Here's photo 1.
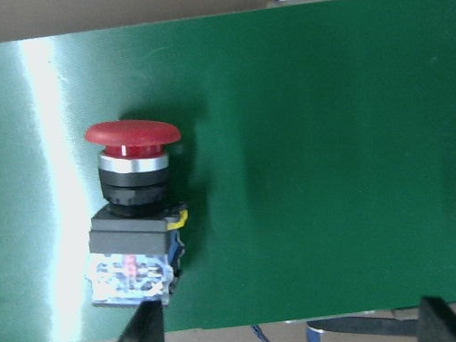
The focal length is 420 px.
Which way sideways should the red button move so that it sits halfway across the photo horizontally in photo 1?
right
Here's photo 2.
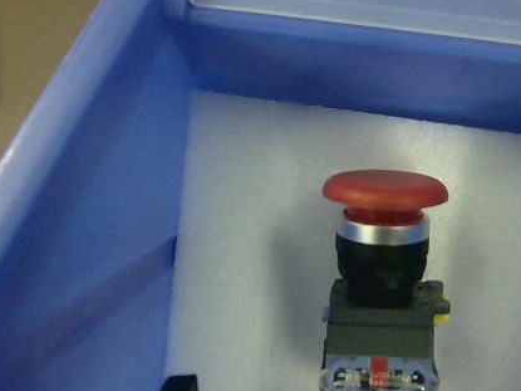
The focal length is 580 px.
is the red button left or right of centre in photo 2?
right
